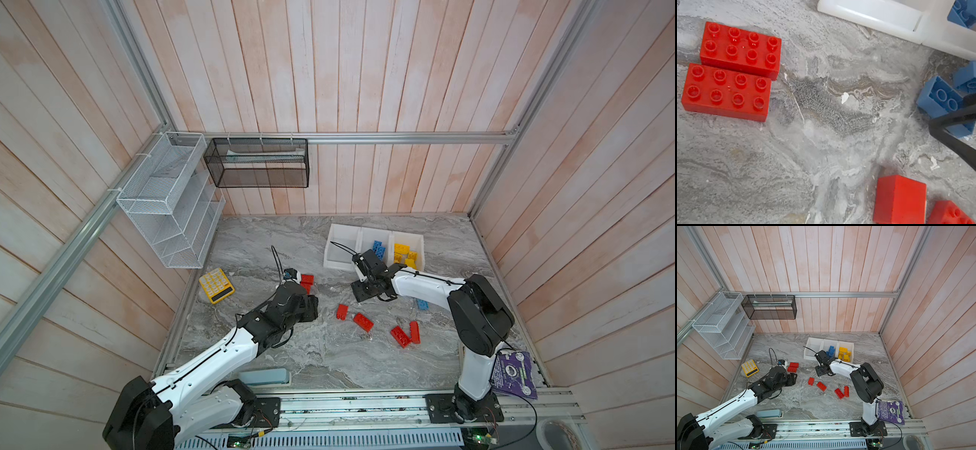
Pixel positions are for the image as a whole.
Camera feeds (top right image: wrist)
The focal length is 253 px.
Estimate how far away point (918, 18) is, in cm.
26.3
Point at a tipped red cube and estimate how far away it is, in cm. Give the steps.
Pixel: (899, 201)
Edges: (875, 202), (925, 207)
Size in pixels = sqrt((925 - 875)**2 + (207 - 202)**2) = 50 px
True size ~ 4.3 cm
Distance = focal length * true size / size in pixels = 253 * 4.3 / 50 = 21.8 cm
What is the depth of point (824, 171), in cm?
23.0
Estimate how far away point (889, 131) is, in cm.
26.5
